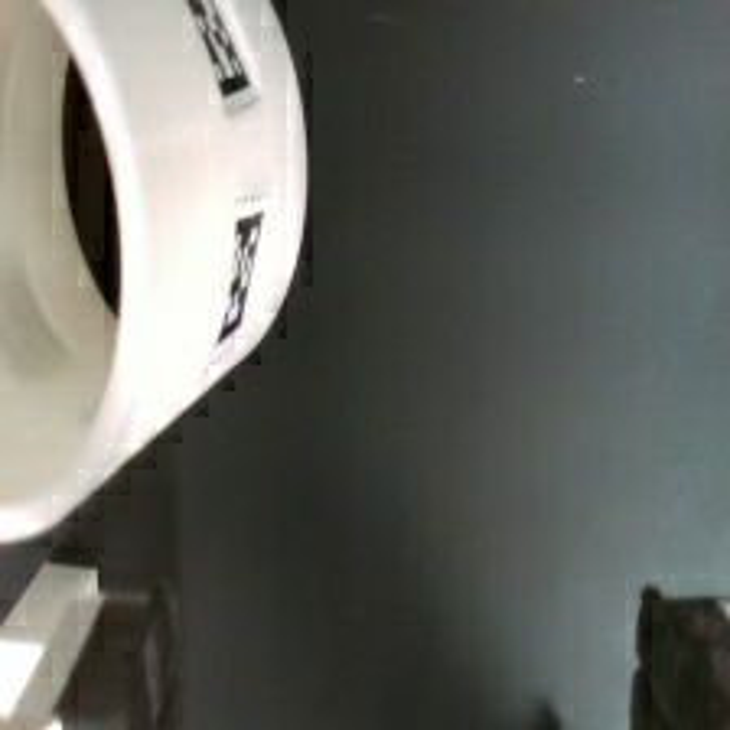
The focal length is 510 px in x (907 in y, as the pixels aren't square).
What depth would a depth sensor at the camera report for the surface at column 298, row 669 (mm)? 212
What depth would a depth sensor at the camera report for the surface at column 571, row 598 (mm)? 206
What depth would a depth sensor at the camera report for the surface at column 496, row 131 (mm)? 179
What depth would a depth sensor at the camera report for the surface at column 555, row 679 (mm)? 212
